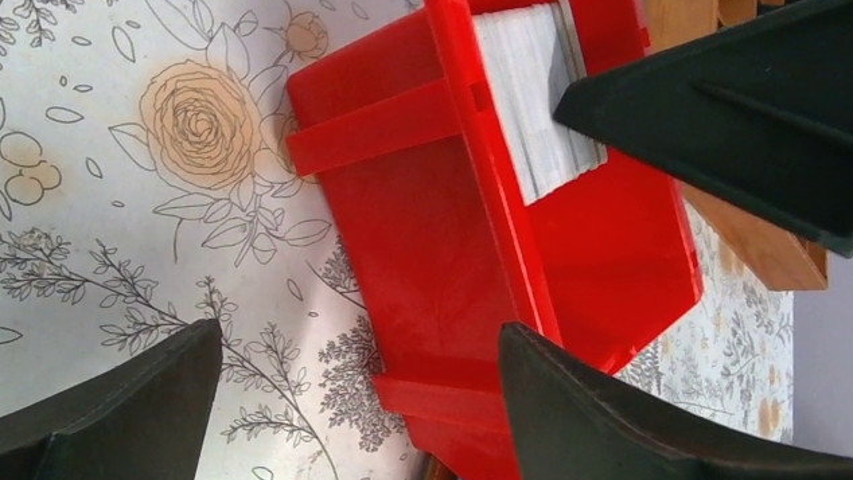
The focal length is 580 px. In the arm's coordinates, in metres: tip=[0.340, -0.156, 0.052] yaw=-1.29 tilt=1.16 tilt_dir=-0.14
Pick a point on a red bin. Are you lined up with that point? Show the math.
Red bin: pixel (573, 265)
Going straight down, the gripper lands at: (260, 330)
Offset right in the image: about 0.141 m
Offset up in the image: about 0.029 m
Image right, in the arm's axes = (cos(yaw), sin(yaw)) = (cos(-1.29), sin(-1.29)) = (0.277, -0.961)
Image up, in the arm's axes = (-sin(yaw), cos(yaw)) = (0.961, 0.277)
Move = offset right * image right + offset up * image up = 0.141 * (0.277, -0.961) + 0.029 * (0.961, 0.277) = (0.067, -0.127) m
New position = tip + move = (0.340, -0.156) + (0.067, -0.127) = (0.407, -0.283) m
Distance to move = sqrt(0.067^2 + (-0.127)^2) = 0.144 m
Lined up (within 0.02 m)? 0.144 >= 0.02, so no
